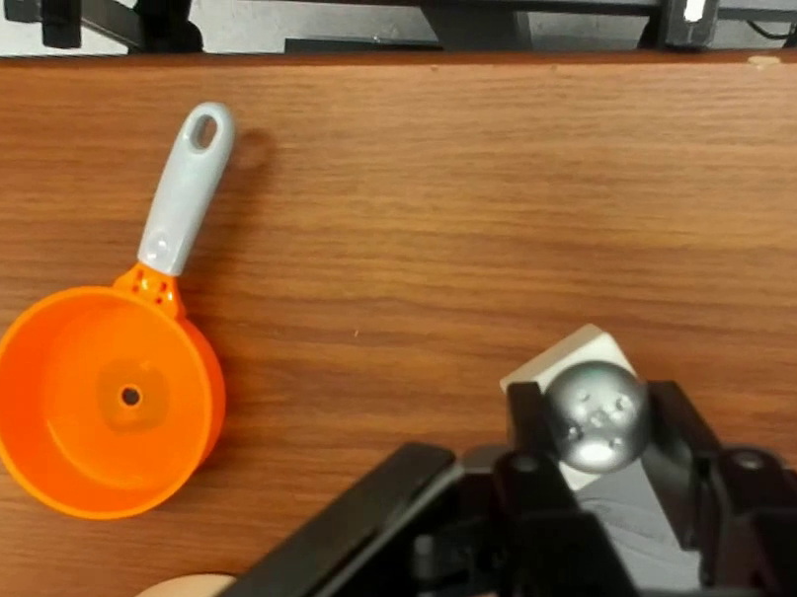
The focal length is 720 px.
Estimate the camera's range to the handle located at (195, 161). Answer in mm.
about 257 millimetres

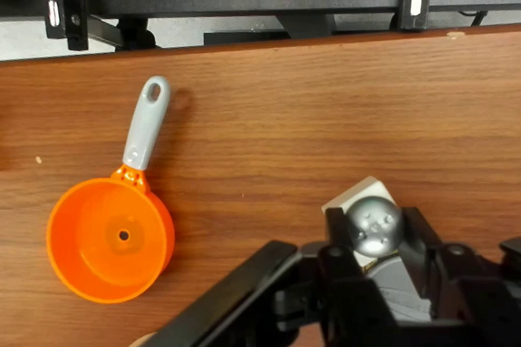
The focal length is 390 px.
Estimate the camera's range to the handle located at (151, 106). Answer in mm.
about 259 millimetres

